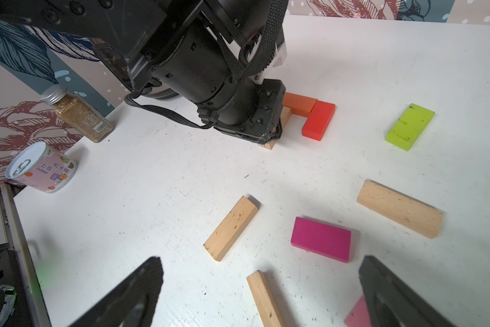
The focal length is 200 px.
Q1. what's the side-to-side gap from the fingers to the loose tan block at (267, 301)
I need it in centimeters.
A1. 0.4 right

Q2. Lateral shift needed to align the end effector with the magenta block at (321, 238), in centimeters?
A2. 6.4 right

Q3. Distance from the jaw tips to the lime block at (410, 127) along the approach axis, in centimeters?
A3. 18.5

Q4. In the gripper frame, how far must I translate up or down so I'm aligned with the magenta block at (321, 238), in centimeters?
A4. 8.9 down

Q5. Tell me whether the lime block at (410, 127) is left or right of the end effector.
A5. right

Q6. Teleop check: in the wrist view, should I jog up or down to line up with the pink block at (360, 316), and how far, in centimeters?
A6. 11.3 down

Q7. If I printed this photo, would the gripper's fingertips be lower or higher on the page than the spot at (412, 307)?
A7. Higher

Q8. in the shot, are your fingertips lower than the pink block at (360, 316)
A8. No

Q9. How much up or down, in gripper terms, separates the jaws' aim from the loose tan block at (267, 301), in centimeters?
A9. 11.7 down

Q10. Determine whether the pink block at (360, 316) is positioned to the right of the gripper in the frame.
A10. Yes

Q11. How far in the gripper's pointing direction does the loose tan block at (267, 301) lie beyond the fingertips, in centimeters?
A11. 5.1

